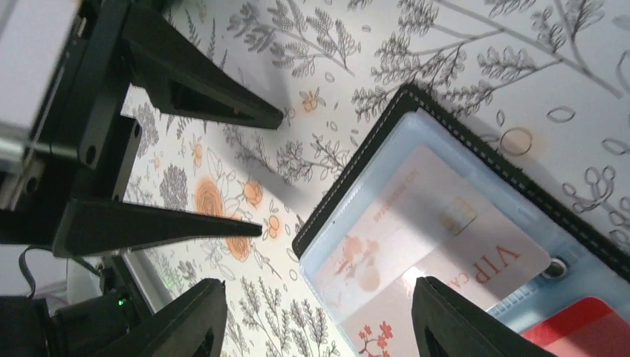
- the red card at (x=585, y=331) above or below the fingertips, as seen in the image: below
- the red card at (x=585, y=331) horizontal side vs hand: right
